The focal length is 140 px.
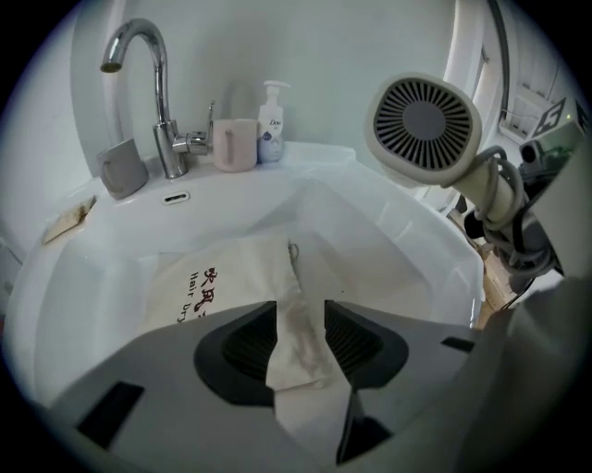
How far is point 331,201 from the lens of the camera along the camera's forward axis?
0.918ft

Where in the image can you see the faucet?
[156,84]

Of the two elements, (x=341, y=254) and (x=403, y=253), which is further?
(x=341, y=254)

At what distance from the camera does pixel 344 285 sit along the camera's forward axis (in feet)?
0.802

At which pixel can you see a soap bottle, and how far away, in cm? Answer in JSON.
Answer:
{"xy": [271, 125], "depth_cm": 22.6}

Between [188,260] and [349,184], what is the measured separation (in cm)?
38.8

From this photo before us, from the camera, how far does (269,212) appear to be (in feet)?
1.010

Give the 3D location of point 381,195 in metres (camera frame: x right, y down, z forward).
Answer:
(0.194, -0.096, 0.295)

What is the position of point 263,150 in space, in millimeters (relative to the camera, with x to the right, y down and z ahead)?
(-75, -178, 257)

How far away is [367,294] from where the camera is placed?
21.4cm

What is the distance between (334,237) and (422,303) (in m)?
0.187

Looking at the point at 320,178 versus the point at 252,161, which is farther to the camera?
the point at 320,178

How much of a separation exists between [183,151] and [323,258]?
1.121ft

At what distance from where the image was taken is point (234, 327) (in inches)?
2.43

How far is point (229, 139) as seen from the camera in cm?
18.8

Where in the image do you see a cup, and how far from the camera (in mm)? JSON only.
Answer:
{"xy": [234, 145], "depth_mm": 198}

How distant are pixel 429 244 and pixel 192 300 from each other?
15.82 inches

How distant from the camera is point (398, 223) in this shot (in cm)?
23.0

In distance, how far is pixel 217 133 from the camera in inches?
7.08

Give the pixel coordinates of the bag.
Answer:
(221, 286)

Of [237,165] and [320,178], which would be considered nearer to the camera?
[237,165]
